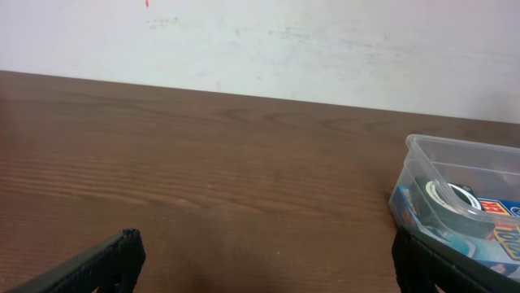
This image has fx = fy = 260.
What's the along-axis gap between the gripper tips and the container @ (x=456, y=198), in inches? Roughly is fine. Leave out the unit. 5
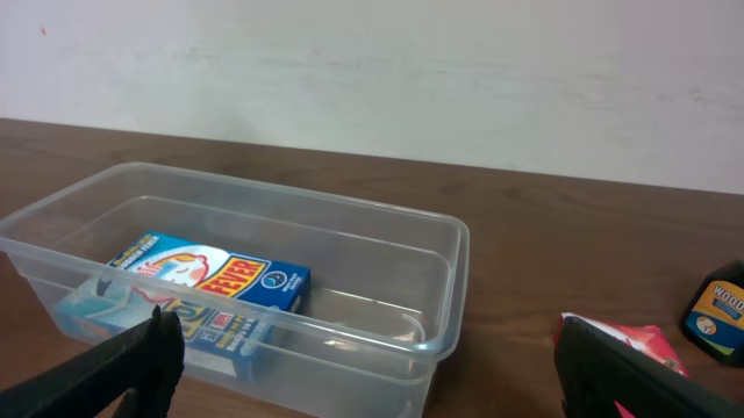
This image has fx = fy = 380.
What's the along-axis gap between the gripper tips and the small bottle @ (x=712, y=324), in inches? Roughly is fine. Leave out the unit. 6
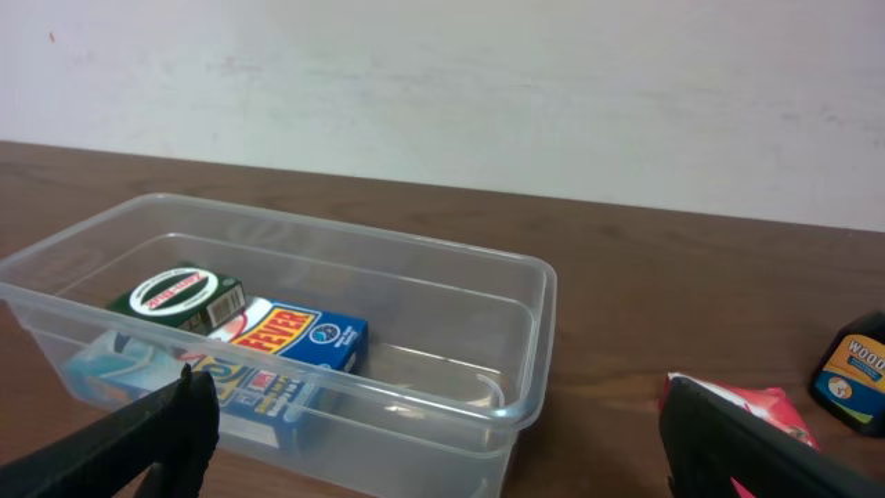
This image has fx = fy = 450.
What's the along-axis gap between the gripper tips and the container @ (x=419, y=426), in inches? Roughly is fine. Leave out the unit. 3
